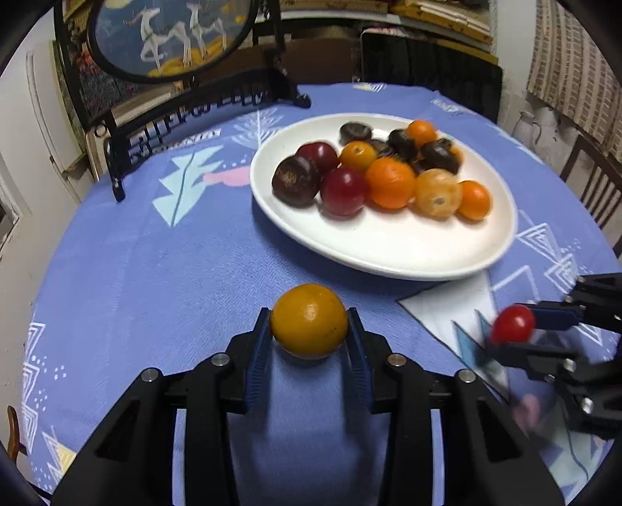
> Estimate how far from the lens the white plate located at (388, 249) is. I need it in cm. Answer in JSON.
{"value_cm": 17}
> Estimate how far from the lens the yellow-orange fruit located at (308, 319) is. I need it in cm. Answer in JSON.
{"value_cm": 10}
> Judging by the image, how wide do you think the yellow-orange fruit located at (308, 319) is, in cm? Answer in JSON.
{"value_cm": 3}
